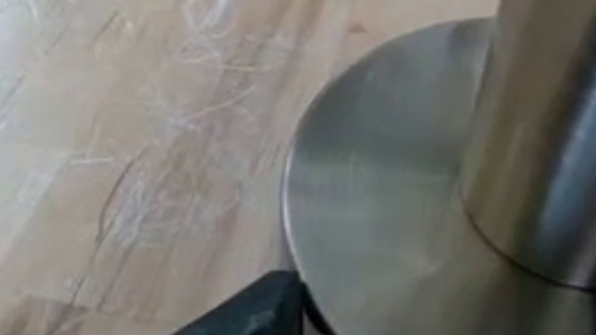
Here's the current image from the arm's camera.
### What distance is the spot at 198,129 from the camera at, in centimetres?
15 cm

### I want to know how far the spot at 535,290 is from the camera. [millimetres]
107 mm

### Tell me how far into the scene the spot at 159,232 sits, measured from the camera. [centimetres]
13 cm

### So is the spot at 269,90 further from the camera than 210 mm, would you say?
No

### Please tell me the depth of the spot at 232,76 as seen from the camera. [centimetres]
16 cm

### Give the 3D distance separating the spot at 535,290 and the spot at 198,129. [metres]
0.07 m

